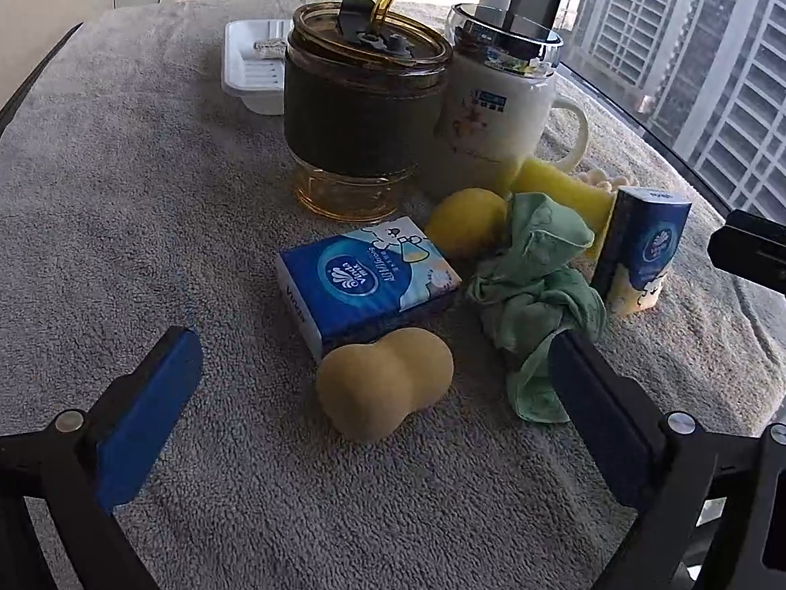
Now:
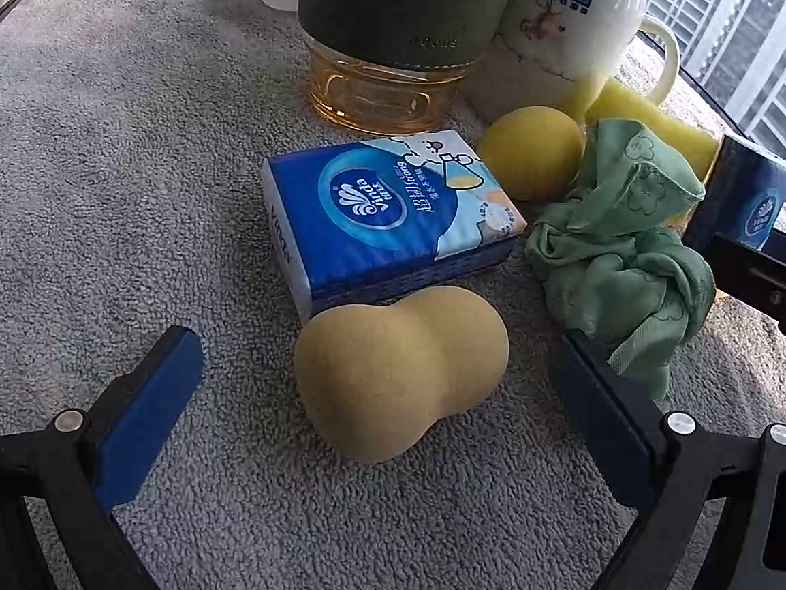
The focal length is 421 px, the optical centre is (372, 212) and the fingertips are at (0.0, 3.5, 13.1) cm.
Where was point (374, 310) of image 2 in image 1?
[364, 347]
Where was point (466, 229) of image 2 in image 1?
[419, 289]
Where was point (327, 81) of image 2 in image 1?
[309, 182]
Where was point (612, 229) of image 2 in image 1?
[525, 276]
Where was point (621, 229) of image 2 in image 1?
[532, 275]
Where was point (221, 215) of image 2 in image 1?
[248, 294]
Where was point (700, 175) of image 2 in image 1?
[597, 224]
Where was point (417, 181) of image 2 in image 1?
[383, 260]
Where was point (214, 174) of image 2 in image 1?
[236, 264]
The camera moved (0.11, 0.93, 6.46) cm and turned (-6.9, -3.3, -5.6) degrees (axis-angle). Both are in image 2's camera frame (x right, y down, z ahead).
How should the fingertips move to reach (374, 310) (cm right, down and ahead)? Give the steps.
Same point in image 1: (364, 347)
Lens distortion: too large to triangulate
Depth: about 9.6 cm
Right of the camera = (x - centre x) * depth / focal length = (374 - 372) * 9.6 / 421 = 0.0 cm
Down from the camera = (y - centre y) * depth / focal length = (310 - 212) * 9.6 / 421 = 2.2 cm
From the fingertips = (right, down, depth) - fingertips = (0.0, 2.2, 9.6) - (0.0, 3.5, 13.1) = (0.0, -1.3, -3.5) cm
Between the fingers? no
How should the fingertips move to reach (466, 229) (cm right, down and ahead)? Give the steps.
Same point in image 1: (419, 289)
Lens distortion: too large to triangulate
Depth: about 12.4 cm
Right of the camera = (x - centre x) * depth / focal length = (466 - 372) * 12.4 / 421 = 2.8 cm
Down from the camera = (y - centre y) * depth / focal length = (229 - 212) * 12.4 / 421 = 0.5 cm
From the fingertips = (right, down, depth) - fingertips = (2.8, 0.5, 12.4) - (0.0, 3.5, 13.1) = (2.8, -3.0, -0.7) cm
Between the fingers? no
